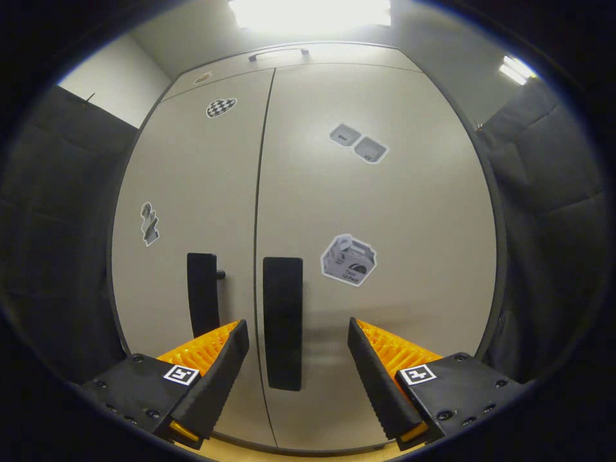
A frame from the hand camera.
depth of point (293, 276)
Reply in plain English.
Point (293, 276) is at a depth of 5.3 inches.
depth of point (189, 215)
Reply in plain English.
Point (189, 215) is at a depth of 7.5 inches.
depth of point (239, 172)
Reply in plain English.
Point (239, 172) is at a depth of 7.4 inches.
